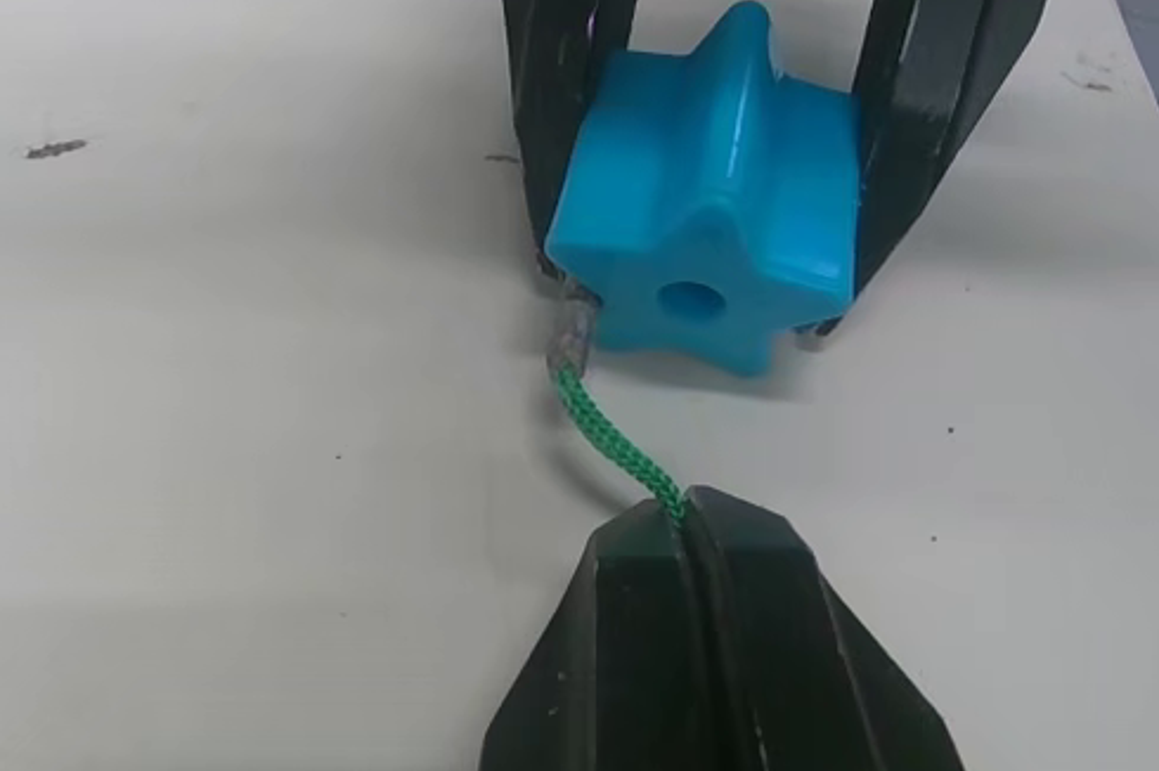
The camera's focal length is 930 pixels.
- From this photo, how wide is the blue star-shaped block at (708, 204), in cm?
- 3.2 centimeters
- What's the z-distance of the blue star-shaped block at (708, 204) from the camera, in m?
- 0.093 meters
